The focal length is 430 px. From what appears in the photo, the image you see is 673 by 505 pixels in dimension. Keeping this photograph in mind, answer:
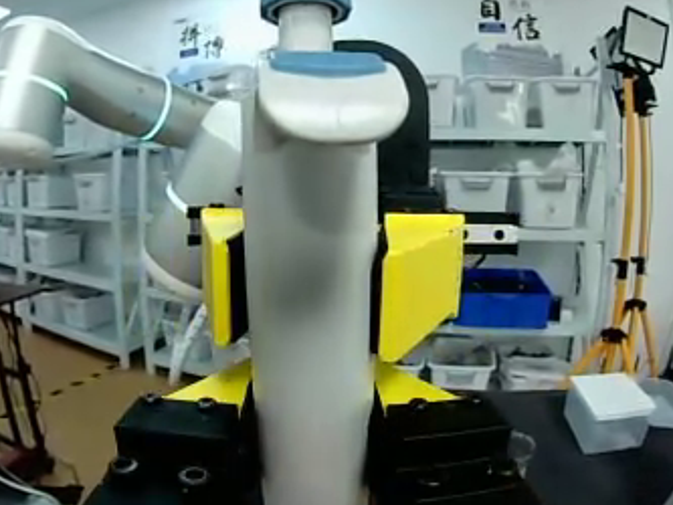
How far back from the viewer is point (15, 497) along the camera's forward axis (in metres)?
0.708

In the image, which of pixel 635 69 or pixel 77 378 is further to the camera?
pixel 77 378

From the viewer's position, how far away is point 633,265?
1.905 meters

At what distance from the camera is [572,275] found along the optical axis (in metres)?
2.098

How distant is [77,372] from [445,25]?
299.3 cm

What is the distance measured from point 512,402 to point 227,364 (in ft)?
5.853

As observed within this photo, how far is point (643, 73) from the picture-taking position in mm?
1378

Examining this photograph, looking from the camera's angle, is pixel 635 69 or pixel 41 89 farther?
pixel 635 69

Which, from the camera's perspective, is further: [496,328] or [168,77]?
[168,77]

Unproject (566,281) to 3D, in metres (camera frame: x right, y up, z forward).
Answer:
(1.271, -0.188, 2.114)

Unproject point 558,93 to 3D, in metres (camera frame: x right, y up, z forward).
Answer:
(0.966, 0.653, 1.562)

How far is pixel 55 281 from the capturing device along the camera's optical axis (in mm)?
2757

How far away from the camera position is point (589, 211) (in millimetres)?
1909

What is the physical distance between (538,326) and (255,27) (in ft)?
7.757

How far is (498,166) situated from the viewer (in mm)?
2028

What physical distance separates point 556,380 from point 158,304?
7.334 feet

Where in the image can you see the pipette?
(312, 344)

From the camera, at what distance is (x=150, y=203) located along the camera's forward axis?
2407 millimetres
